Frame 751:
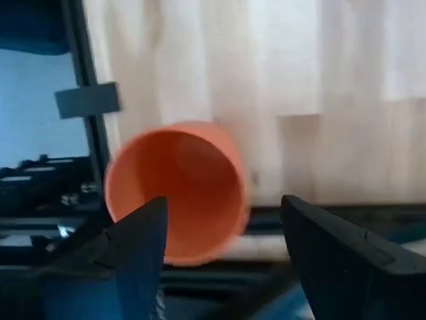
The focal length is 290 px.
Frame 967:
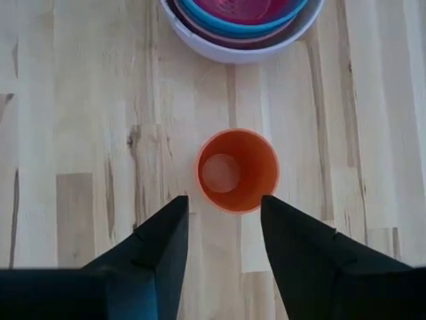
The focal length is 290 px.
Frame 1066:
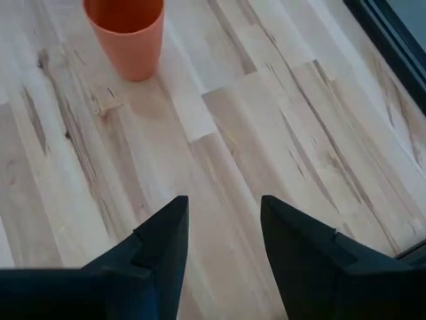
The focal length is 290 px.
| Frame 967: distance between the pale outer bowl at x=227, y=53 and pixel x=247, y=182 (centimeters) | 14.7 |
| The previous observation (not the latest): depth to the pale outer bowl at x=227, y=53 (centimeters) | 28.9 |
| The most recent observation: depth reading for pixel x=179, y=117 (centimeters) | 35.8 |
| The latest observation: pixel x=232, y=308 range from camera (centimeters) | 30.4 |
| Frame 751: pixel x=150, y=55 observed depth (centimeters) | 25.3 |
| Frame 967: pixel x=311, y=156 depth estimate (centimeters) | 38.5 |
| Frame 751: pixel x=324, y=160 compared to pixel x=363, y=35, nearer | pixel x=363, y=35 |
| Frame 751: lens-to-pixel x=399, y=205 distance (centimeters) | 25.9 |
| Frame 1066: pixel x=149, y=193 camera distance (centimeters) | 32.7 |
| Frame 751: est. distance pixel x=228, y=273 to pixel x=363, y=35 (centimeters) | 24.3 |
